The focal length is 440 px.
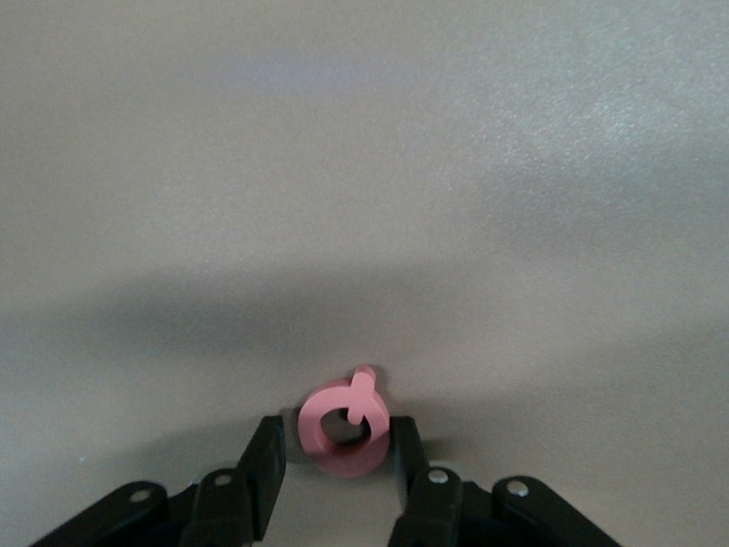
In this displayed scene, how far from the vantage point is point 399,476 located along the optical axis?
0.134 meters

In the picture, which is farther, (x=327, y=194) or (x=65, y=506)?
(x=65, y=506)

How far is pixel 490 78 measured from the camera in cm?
13.6

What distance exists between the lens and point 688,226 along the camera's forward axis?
0.438ft

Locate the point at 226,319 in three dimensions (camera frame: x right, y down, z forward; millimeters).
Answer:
(-51, 16, 159)

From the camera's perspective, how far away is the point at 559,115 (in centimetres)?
13.5

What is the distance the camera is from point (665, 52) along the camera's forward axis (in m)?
0.129

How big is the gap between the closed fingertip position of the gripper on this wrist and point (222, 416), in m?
0.044

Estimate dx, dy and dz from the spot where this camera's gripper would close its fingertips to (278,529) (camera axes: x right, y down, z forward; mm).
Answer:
(-23, 37, 3)

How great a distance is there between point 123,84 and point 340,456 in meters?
0.150

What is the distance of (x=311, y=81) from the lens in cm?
14.4

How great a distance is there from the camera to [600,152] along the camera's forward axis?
13.5 centimetres

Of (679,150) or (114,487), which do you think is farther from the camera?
(114,487)

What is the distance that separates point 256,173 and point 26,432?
143 mm

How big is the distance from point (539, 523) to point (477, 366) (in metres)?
0.059

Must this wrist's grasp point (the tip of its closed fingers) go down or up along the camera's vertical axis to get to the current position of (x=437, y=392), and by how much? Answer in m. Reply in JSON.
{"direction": "up", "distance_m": 0.019}

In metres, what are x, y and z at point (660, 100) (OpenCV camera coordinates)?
(0.088, -0.052, 0.131)

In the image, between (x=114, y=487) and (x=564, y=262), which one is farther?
(x=114, y=487)

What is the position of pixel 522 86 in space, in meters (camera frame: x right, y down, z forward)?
(0.048, -0.059, 0.135)

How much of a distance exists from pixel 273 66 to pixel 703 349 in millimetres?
165

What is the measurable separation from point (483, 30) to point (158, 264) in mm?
135

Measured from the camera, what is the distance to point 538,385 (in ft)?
0.480

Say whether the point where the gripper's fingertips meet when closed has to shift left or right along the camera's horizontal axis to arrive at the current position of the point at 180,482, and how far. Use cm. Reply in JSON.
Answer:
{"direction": "left", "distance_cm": 6.2}

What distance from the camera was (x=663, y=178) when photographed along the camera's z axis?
0.133 metres
